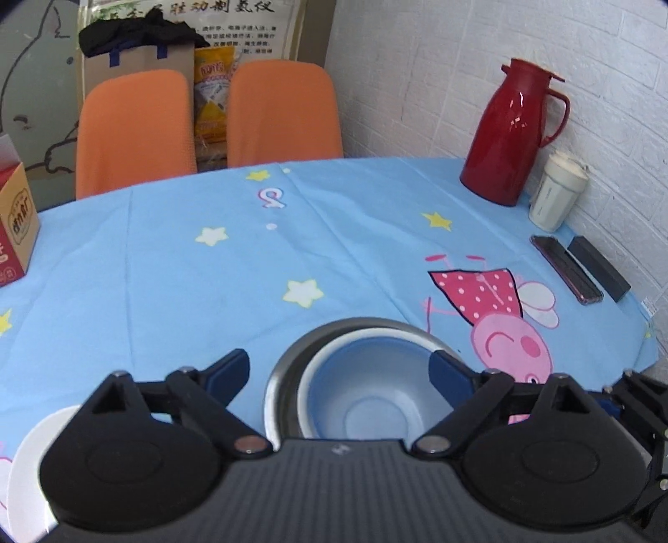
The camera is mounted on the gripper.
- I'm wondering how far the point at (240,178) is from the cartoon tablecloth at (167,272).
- 220 mm.
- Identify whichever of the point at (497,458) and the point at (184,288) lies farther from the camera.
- The point at (184,288).
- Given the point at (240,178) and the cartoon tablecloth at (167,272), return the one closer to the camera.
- The cartoon tablecloth at (167,272).
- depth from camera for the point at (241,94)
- 743 mm.
